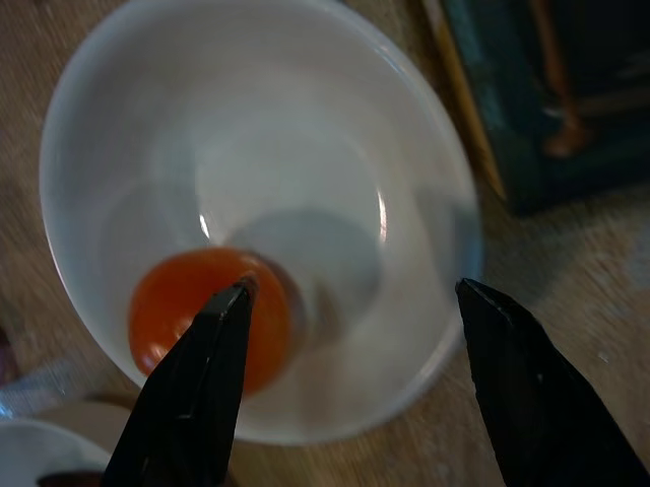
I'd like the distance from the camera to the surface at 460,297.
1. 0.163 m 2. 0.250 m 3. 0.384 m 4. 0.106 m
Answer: 4
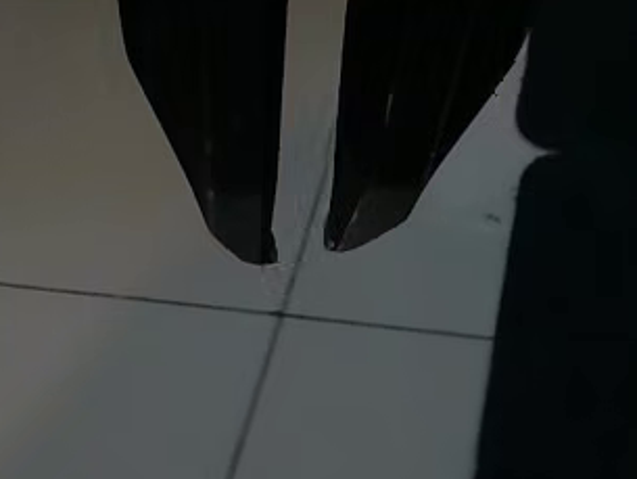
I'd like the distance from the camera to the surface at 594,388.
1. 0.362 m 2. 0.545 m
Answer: 2
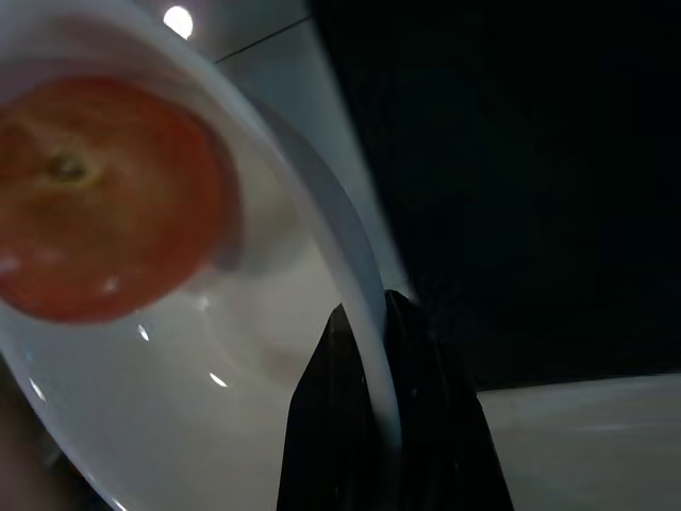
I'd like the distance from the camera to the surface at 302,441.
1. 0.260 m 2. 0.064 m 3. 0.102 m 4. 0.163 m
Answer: 2
